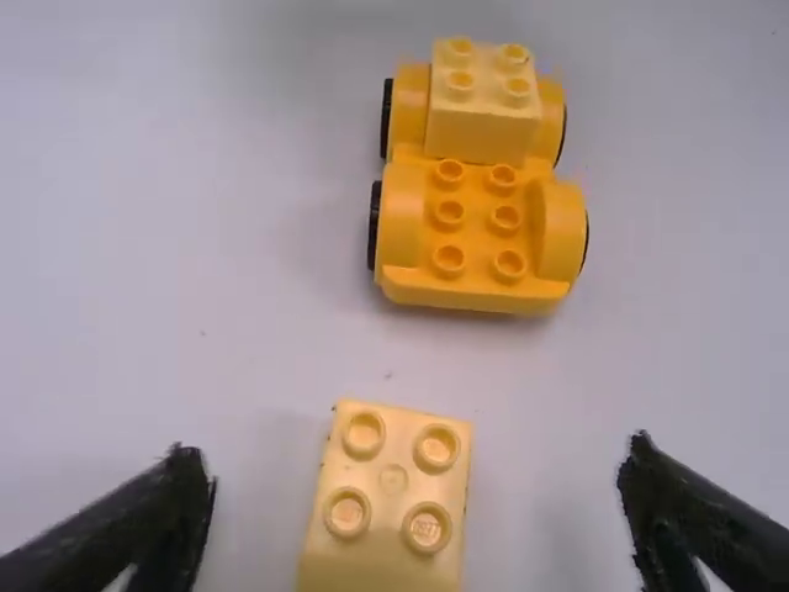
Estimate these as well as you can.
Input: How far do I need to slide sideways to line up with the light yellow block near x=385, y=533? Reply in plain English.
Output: Maybe 0.2 in to the left.
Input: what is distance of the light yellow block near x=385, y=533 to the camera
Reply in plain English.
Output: The depth is 3.8 in.
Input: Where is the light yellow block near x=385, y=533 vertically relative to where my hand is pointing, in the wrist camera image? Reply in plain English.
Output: Shift 0.5 in down to line up.
